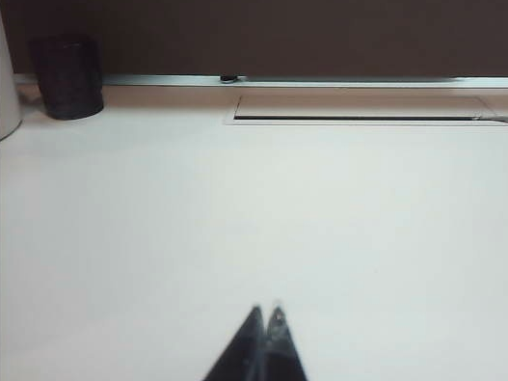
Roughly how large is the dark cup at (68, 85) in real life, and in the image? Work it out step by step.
True size ≈ 11.2 cm
Endpoints: (61, 34), (74, 118)
Size in the image = √((74 - 61)² + (118 - 34)²) = 85 px
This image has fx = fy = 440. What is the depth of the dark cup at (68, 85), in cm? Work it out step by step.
Depth = focal length × true size / size in the image = 440 × 11.2 / 85 = 58.0 cm
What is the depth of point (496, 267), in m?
0.352
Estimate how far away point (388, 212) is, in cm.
41.6
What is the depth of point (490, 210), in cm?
42.2
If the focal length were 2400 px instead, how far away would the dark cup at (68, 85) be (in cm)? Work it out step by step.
Depth = focal length × true size / size in the image = 2400 × 11.2 / 85 = 316.2 cm
